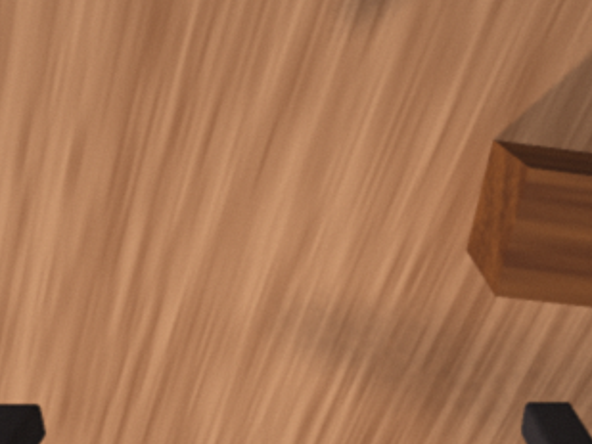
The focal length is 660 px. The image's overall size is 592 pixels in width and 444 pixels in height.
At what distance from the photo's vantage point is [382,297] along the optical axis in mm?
202

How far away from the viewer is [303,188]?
0.192 m

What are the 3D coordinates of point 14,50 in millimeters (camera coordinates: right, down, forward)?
(-74, -44, 181)

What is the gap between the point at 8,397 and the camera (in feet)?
0.705

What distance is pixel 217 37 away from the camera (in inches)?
7.07

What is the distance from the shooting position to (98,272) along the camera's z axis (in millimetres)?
201

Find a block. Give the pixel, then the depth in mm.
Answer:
(562, 224), 159 mm

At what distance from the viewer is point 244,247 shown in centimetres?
19.8

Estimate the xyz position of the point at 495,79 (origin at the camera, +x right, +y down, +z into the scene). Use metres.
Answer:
(0.054, -0.038, 0.182)

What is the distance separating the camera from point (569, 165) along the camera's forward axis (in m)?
0.165

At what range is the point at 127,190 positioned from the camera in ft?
0.632
